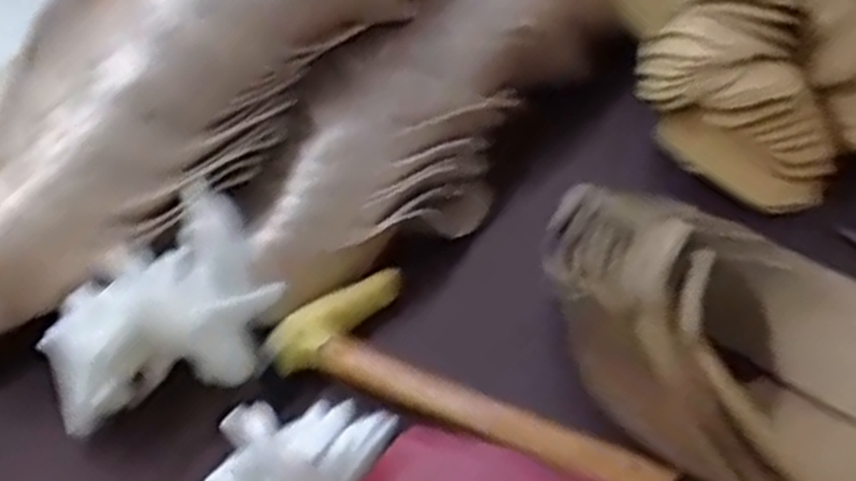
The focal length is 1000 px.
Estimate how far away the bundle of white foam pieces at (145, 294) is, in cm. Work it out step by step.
Edges: (63, 418), (250, 251)
Real span: about 14.1 cm
Span in pixels = sqrt((250 - 63)^2 + (418 - 251)^2) = 251 px
Depth = focal length * real span / span in pixels = 1000 * 14.1 / 251 = 56.2 cm
